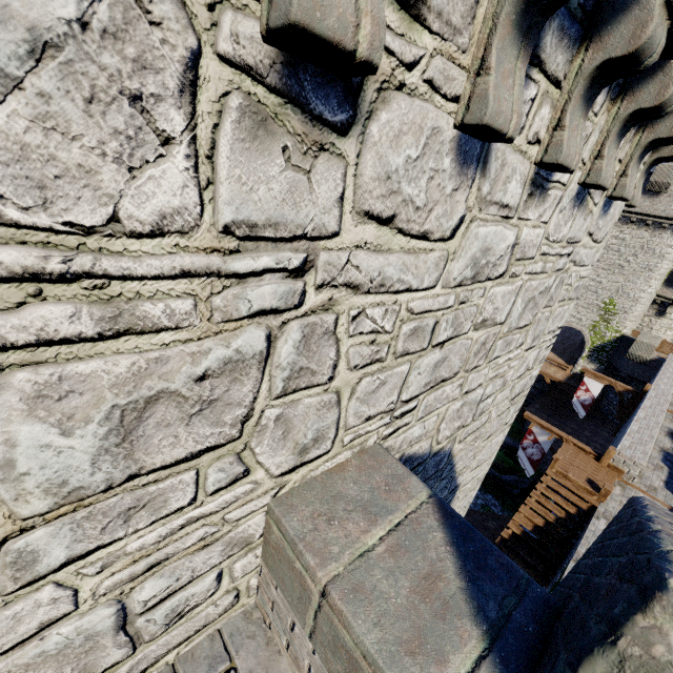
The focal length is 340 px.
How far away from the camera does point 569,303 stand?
14.9ft

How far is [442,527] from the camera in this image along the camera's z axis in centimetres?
199

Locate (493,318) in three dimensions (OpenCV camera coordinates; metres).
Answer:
(1.39, -0.16, 2.97)

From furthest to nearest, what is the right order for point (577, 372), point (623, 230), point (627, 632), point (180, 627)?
point (577, 372) > point (623, 230) > point (180, 627) > point (627, 632)

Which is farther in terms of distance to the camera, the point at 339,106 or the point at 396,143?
the point at 396,143

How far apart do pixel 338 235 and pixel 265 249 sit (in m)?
0.34

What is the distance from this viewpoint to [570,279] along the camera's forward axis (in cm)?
404

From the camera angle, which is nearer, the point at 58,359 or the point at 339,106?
the point at 58,359

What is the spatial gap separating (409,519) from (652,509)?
115 centimetres

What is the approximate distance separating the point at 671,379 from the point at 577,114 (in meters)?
28.0

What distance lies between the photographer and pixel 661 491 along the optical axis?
13289mm

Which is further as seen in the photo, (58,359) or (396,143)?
(396,143)

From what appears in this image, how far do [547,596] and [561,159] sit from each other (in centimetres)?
249

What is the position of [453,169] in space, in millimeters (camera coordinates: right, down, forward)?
(594, -845, 1705)

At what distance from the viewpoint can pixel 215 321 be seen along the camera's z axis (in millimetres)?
1209

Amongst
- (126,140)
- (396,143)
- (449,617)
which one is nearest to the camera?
(126,140)

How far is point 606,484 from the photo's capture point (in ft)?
39.8

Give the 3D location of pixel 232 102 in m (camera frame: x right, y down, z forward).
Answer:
(-0.29, -0.66, 0.94)

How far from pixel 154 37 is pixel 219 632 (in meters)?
3.01

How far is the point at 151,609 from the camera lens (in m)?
1.69

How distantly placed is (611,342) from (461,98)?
3629cm

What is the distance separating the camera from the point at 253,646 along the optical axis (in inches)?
85.4

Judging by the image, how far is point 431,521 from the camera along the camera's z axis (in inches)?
79.4
